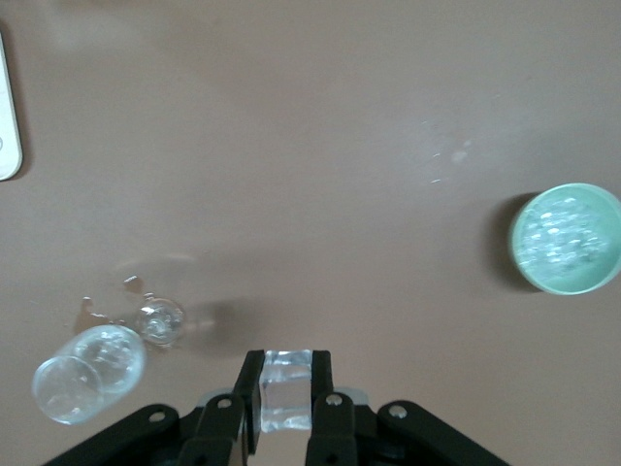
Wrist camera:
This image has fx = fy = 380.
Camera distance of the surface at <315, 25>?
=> approx. 48.5 cm
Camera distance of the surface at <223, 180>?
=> approx. 50.6 cm
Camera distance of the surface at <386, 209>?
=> approx. 50.3 cm
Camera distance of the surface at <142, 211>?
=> approx. 51.2 cm
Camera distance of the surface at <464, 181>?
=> approx. 49.7 cm
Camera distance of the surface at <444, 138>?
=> approx. 49.3 cm
